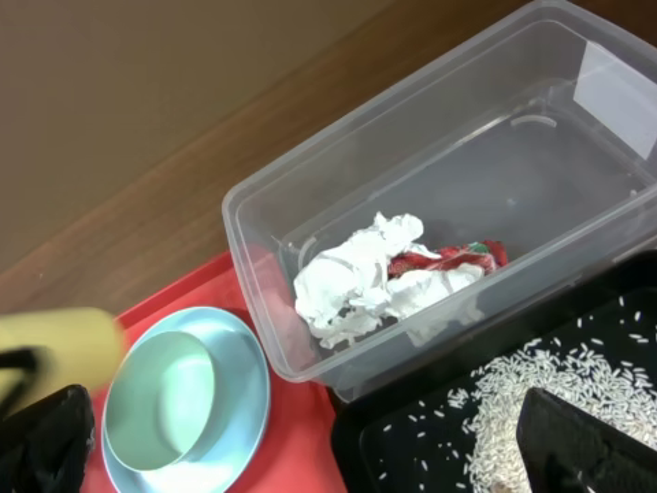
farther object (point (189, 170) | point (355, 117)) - point (189, 170)
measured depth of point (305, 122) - 54.1 cm
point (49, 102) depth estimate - 50.1 cm
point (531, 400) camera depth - 9.3 cm
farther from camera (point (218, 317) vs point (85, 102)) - point (85, 102)
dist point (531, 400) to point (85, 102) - 57.9 cm
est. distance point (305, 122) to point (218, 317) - 25.9 cm
